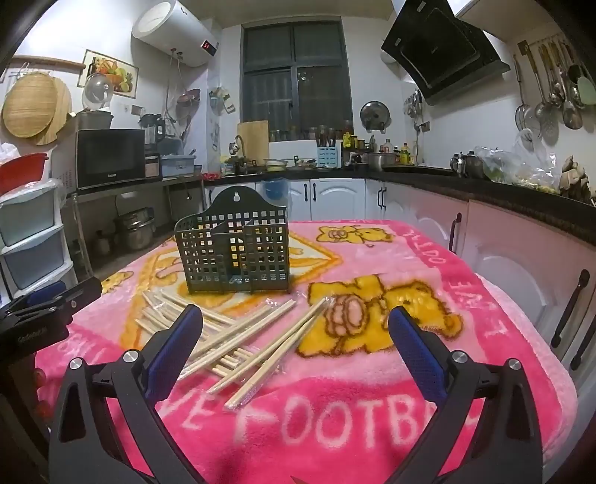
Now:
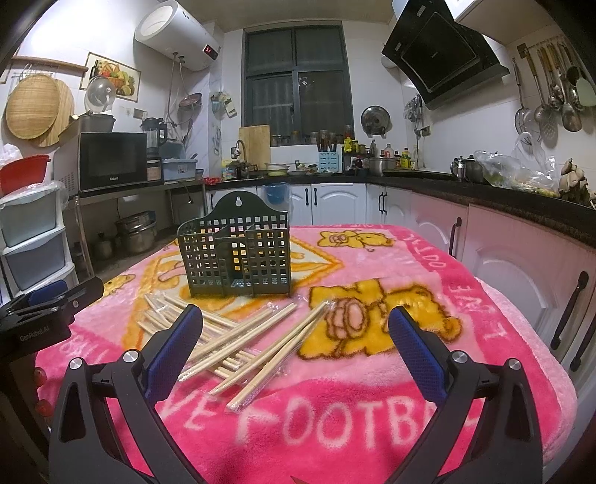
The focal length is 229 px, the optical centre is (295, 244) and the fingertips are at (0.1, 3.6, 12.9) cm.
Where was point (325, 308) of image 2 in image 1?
[324, 304]
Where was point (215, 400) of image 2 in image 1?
[213, 398]
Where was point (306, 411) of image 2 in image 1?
[304, 410]
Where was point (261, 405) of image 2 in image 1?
[259, 404]
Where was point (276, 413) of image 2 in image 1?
[274, 412]
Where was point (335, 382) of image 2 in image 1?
[334, 380]
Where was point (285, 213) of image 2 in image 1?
[284, 208]
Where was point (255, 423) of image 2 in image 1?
[253, 422]
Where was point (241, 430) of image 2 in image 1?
[239, 430]
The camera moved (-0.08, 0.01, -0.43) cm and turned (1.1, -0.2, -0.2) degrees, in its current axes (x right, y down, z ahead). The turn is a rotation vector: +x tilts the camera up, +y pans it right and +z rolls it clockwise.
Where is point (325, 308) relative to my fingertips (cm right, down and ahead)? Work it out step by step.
In image 1: (324, 304)
Lens distortion: small
With the camera's turn undone = (324, 304) rotated by (-1.1, 0.2, 0.2) degrees = (325, 309)
Shift in y = 309 - 308 = 1 px, too small to triangulate
Estimated depth ≈ 31.0 cm
Right of the camera = (x - centre x) · depth / focal length = (325 - 295) · 31.0 / 229 = 4.1 cm
Down from the camera = (y - centre y) · depth / focal length = (308 - 244) · 31.0 / 229 = 8.7 cm
From the fingertips = (right, down, depth) - fingertips = (4.1, 8.7, 31.0) - (0.1, 3.6, 12.9) = (4.0, 5.1, 18.1) cm
Between the fingers? no
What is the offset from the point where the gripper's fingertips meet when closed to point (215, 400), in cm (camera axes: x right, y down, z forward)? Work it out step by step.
In image 1: (213, 398)
Lens distortion: too large to triangulate
Estimated depth ≈ 16.1 cm
Right of the camera ≈ -7.2 cm
Down from the camera ≈ 13.9 cm
From the fingertips = (right, down, depth) - fingertips = (-7.2, 13.9, 16.1) - (0.1, 3.6, 12.9) = (-7.3, 10.3, 3.2) cm
Between the fingers? no
